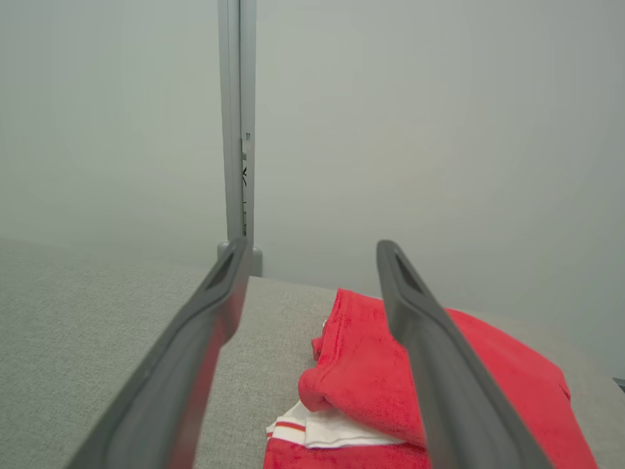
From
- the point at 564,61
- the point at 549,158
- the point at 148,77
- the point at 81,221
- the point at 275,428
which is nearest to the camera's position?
the point at 275,428

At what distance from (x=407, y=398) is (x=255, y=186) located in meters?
0.567

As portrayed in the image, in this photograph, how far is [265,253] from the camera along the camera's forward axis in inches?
30.51

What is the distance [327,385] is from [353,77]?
52.3cm

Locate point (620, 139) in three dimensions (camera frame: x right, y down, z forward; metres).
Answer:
(0.532, -0.165, 0.522)

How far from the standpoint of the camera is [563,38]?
48.2 centimetres

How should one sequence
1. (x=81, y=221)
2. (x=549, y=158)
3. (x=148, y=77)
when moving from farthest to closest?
(x=81, y=221)
(x=148, y=77)
(x=549, y=158)

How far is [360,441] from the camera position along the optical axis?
21.6 centimetres

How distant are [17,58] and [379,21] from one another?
29.71 inches

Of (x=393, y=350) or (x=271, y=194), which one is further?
(x=271, y=194)

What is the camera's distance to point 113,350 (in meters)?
0.309

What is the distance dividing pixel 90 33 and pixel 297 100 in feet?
1.418

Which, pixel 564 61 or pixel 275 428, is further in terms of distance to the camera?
pixel 564 61

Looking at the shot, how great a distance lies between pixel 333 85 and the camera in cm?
58.1

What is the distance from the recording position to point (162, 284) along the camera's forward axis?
0.422 metres

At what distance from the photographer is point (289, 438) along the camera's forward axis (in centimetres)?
23.1

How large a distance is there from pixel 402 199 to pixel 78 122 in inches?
28.50

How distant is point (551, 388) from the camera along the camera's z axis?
22.4 centimetres

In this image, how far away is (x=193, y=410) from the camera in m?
0.065

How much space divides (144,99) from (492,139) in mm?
683

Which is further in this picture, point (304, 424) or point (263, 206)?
point (263, 206)

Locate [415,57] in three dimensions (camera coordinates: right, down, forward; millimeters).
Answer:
(175, -303, 538)

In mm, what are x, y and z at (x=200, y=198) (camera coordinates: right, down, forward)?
(-255, -82, 736)
